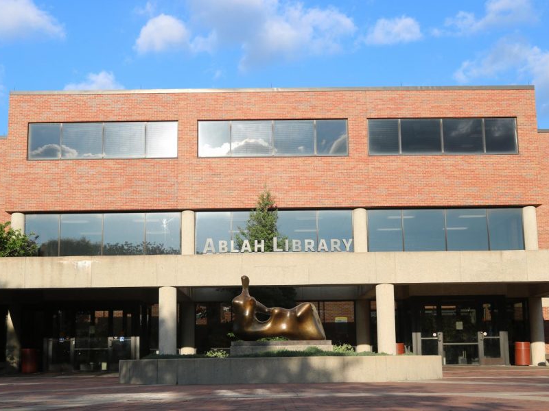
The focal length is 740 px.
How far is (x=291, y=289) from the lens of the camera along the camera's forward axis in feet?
109

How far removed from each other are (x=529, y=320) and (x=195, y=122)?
17641mm

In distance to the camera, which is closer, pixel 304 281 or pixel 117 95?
pixel 304 281

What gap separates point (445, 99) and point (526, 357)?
39.3 feet

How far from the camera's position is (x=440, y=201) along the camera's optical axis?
32.5m

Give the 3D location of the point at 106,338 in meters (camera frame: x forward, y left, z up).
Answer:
(33.79, 7.64, -6.02)

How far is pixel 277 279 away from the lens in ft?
92.7

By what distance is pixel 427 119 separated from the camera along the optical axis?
109 ft

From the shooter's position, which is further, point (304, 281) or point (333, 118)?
point (333, 118)

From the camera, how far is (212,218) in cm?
3280

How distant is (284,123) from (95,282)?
1106 centimetres

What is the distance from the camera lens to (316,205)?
32459mm

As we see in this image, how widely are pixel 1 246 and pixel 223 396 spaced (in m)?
18.2

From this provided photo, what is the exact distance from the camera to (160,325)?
91.5ft

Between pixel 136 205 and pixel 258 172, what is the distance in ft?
18.0

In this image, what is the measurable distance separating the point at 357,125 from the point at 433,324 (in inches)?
376

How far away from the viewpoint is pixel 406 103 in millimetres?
33249

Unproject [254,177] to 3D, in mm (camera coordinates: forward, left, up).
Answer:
(32662, 859, 1250)

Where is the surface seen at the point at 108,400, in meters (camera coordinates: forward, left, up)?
(16.33, 3.63, -4.28)

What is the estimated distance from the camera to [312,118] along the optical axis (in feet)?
109
